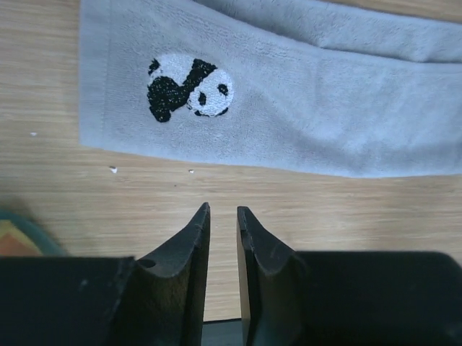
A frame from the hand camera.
To fit around the embroidered panda, the fingers should spread 4.0cm.
The overall length of the embroidered panda works out to 6.2cm.
Looking through the camera, the light grey rectangular towel is about 22.3cm away.
